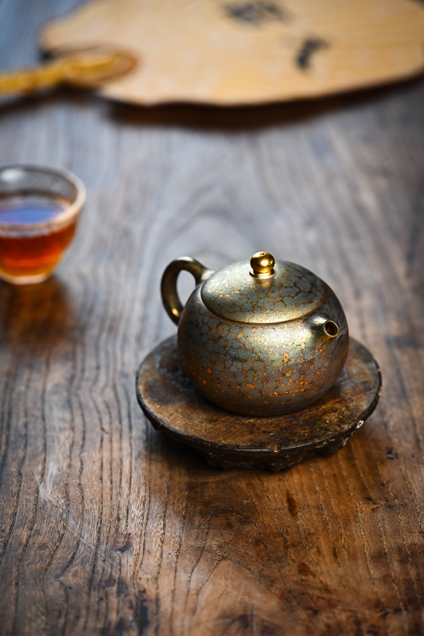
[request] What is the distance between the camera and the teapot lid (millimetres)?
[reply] about 483 millimetres
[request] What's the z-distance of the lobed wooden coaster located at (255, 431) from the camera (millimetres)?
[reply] about 487 millimetres
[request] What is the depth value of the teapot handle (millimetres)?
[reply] about 541 millimetres
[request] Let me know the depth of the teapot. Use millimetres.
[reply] about 477 millimetres
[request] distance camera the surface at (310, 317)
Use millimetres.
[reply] about 481 millimetres
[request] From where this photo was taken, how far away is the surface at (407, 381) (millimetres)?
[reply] about 568 millimetres
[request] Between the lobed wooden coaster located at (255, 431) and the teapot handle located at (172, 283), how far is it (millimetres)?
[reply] about 103 millimetres
